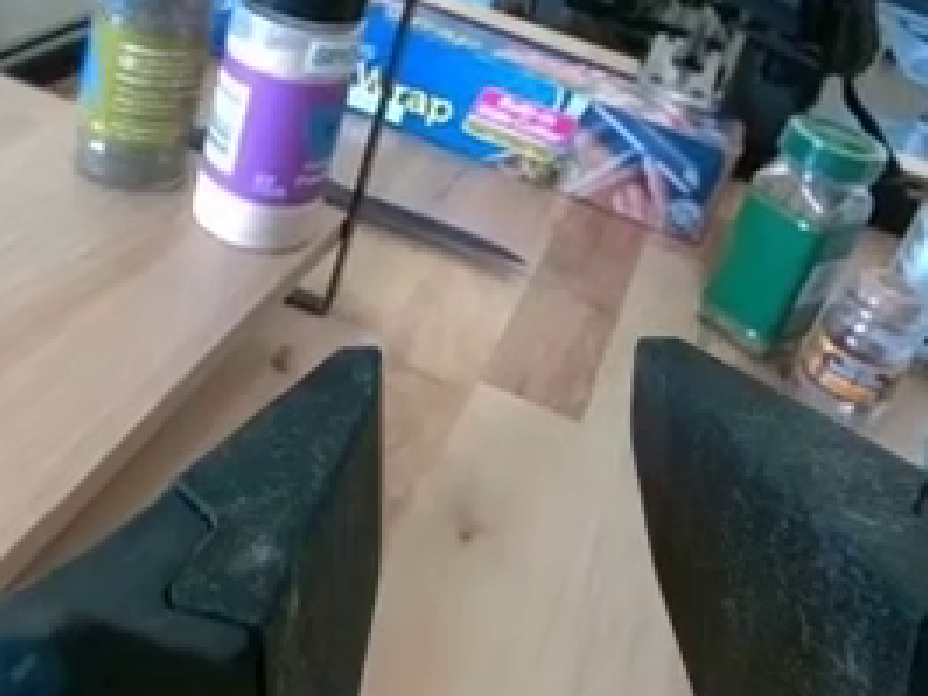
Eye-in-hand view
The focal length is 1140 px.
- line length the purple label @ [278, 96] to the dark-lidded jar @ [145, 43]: 6 centimetres
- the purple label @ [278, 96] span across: 5 centimetres
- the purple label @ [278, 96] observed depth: 39 centimetres
